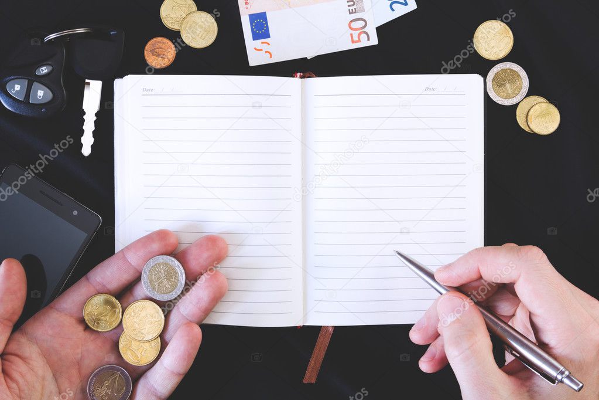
Q: With the gripper opened to 200 millimeters, will the notebook right page at (387, 190) fit between the fingers? Answer in JSON.
A: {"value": true}
Q: From this vantage point, how far off is the notebook left page at (216, 182)? Report lengths in millimetres. No need to be exact. Answer in JSON.
A: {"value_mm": 384}
Q: Please estimate the real-world length of the silver ballpoint pen at (506, 335), taking its longest visible dimension. Report lengths in millimetres. No need to be exact. Answer in JSON.
A: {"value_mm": 117}
Q: how long is the open notebook at (306, 186)
Report lengths in millimetres. No need to be exact. Answer in JSON.
A: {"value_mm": 227}
Q: Determine the length of the pen clip at (530, 365). Report lengths in millimetres. No need to be exact. Answer in JSON.
A: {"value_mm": 34}
Q: Camera distance of the silver ballpoint pen at (506, 335)? Report lengths in millimetres. No need to be exact. Answer in JSON.
A: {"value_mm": 325}
